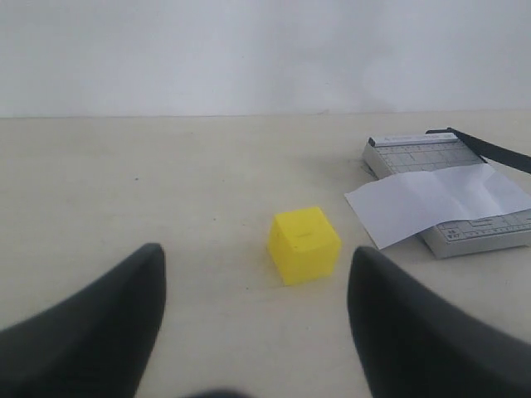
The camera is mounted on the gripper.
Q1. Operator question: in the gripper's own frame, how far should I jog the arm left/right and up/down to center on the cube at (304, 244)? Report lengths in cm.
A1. Go 5.5cm to the right and 15.1cm down.

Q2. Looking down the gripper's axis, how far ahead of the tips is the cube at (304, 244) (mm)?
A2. That'd be 287mm.

